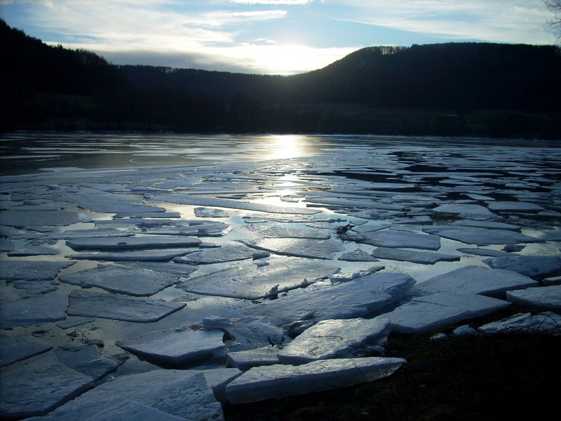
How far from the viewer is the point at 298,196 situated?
7.49 m

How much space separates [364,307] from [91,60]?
7247cm

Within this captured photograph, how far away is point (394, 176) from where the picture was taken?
10.4m

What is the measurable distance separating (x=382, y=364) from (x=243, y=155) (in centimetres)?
1467

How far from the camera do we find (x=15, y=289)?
322 cm

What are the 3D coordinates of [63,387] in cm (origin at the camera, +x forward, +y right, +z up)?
(204, -95, -77)

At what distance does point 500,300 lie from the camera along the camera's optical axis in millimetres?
3080

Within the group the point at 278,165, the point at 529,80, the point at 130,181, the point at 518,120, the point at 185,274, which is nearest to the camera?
the point at 185,274

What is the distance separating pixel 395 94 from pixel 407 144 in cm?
5257

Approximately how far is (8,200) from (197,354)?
5.57 m

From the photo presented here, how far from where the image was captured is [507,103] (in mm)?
65062

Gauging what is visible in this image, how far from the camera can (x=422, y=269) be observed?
3.85 meters

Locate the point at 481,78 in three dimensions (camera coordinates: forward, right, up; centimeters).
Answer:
(7294, 3127, 2046)

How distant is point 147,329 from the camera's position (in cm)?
267

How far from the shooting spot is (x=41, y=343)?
2439 mm

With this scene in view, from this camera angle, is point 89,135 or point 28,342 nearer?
point 28,342

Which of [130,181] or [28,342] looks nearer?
[28,342]

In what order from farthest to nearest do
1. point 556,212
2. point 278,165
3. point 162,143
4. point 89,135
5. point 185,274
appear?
point 89,135 > point 162,143 > point 278,165 > point 556,212 > point 185,274

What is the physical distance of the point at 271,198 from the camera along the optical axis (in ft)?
23.9

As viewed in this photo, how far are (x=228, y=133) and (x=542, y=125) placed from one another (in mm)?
32135

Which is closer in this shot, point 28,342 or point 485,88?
point 28,342

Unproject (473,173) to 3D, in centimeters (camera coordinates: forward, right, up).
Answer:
(1157, 475, 92)

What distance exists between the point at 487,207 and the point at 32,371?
614 cm
